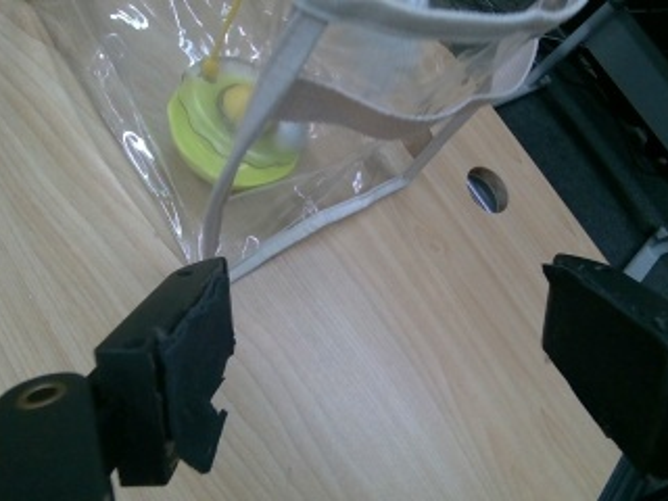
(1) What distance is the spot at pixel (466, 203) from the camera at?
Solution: 41.1 centimeters.
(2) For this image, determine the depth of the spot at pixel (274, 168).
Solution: 30.2 centimeters.
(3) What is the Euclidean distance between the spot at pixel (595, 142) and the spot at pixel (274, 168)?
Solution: 185.5 centimeters.
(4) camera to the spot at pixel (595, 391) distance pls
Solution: 7.9 centimeters.
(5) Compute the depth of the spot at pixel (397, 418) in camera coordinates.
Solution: 30.8 centimeters.
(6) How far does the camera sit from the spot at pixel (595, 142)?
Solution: 176.0 centimeters.
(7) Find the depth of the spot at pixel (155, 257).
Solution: 28.6 centimeters.
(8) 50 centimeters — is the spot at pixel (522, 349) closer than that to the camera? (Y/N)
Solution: Y.
